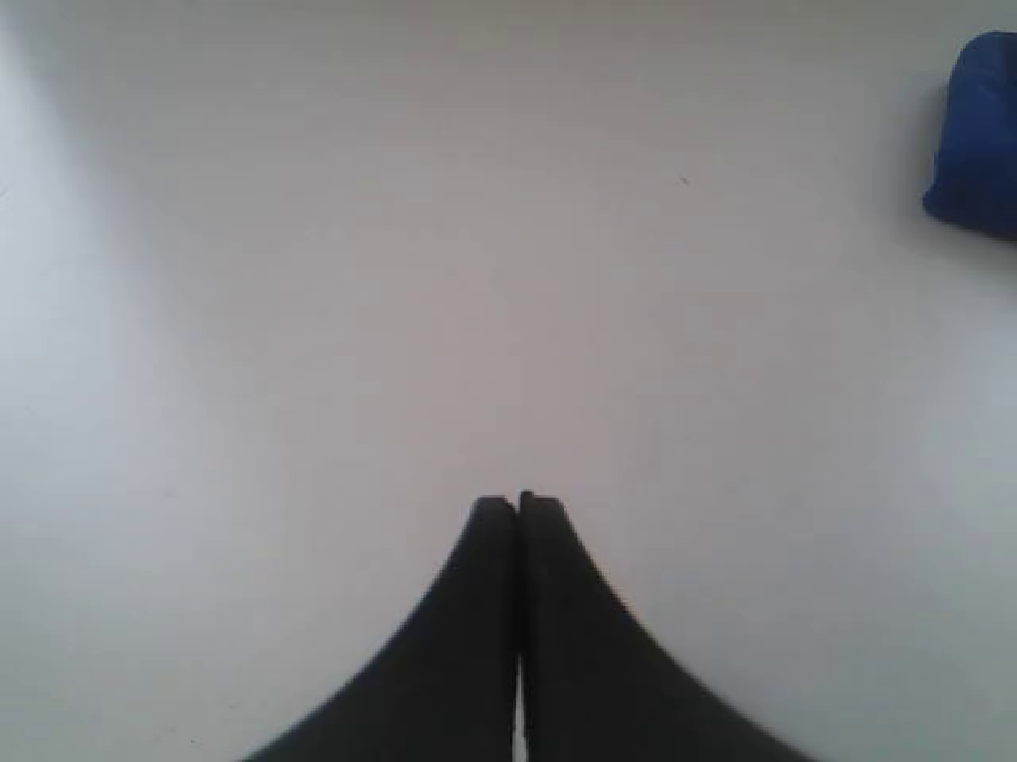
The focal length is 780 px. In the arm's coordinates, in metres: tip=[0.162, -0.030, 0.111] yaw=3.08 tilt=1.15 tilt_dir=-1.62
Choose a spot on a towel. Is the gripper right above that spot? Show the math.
Towel: at (978, 137)
Spot straight below the gripper: below the picture
Gap right in the picture ≈ 0.202 m
Gap up in the picture ≈ 0.248 m
Picture right, in the arm's axes = (cos(yaw), sin(yaw)) = (cos(3.08), sin(3.08)) = (-0.998, 0.062)
Picture up, in the arm's axes = (-sin(yaw), cos(yaw)) = (-0.062, -0.998)
Move = gap right · picture right + gap up · picture up = 0.202 · (-0.998, 0.062) + 0.248 · (-0.062, -0.998) = (-0.217, -0.235) m
Target = tip + move = (0.162, -0.030) + (-0.217, -0.235) = (-0.055, -0.265) m
Length of the move = √((-0.217)² + (-0.235)²) = 0.320 m
Lined up (within 0.02 m)? 0.320 ≥ 0.02, so no
